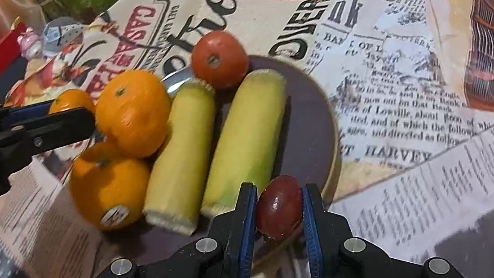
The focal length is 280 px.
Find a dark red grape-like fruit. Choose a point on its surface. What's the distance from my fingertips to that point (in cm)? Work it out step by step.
Where the fingertips would meet: at (278, 201), depth ≈ 12.9 cm
Dark red grape-like fruit: at (279, 207), depth ≈ 10.8 cm
Forward = object depth - fingertip depth = 10.8 - 12.9 = -2.1 cm
Right of the fingertips ≈ 0.0 cm
Down from the fingertips ≈ -0.4 cm
Total distance = sqrt(forward^2 + right^2 + down^2) = sqrt((-2.1)^2 + 0.0^2 + (-0.4)^2) = 2.1 cm
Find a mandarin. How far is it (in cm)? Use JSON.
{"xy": [72, 102], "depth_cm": 12.9}
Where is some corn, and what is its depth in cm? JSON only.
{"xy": [249, 142], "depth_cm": 16.3}
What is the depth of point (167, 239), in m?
0.162
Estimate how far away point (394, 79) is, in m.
0.232
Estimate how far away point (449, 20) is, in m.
0.242
